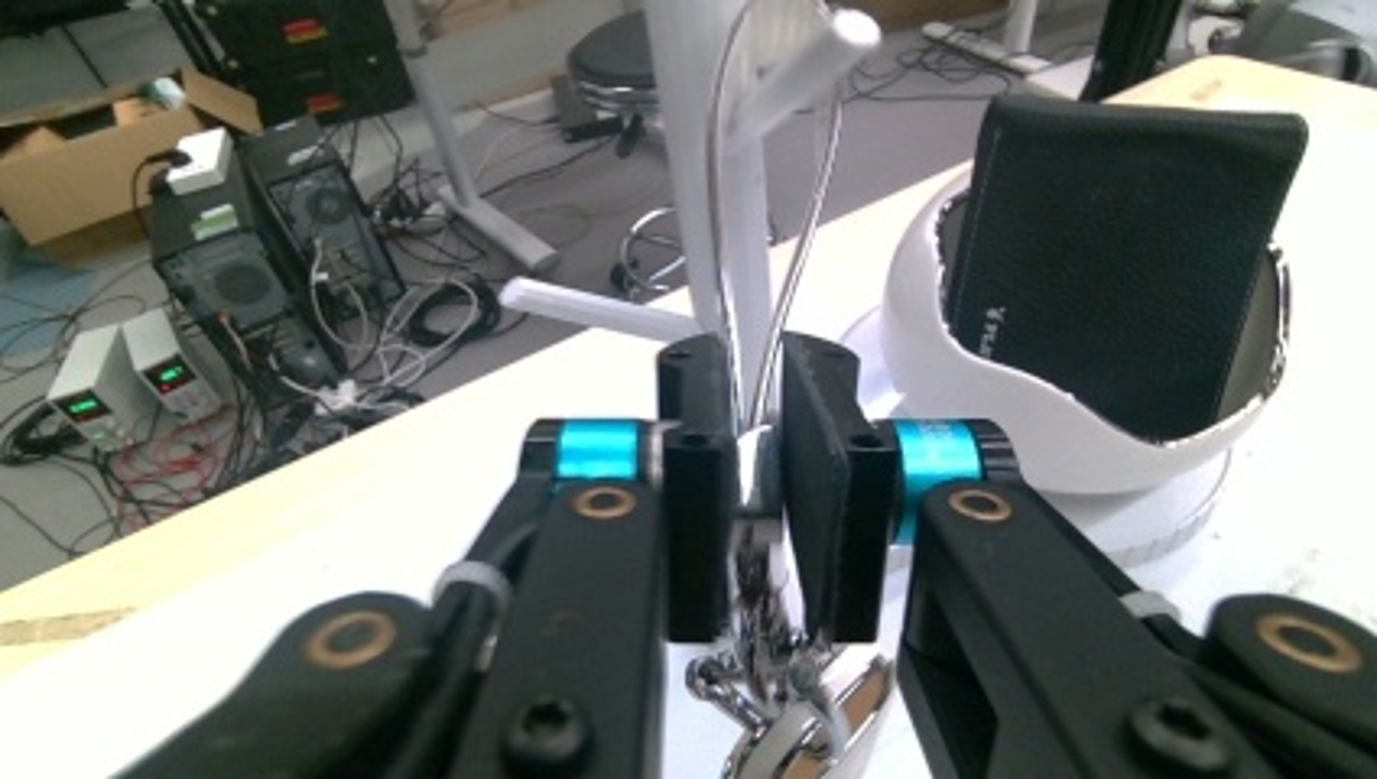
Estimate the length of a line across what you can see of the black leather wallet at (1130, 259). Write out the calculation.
Real size ≈ 9.8 cm
Opposite edges: (961, 226), (1257, 284)
Apparent size = √((1257 − 961)² + (284 − 226)²) = 302 px
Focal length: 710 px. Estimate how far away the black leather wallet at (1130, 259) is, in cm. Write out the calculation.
Depth = focal length × real size / apparent size = 710 × 9.8 / 302 = 23.0 cm
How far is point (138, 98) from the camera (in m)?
1.968
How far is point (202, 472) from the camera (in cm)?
131.5
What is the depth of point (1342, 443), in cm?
29.2
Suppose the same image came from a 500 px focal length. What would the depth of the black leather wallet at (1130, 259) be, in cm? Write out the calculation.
Depth = focal length × real size / apparent size = 500 × 9.8 / 302 = 16.2 cm
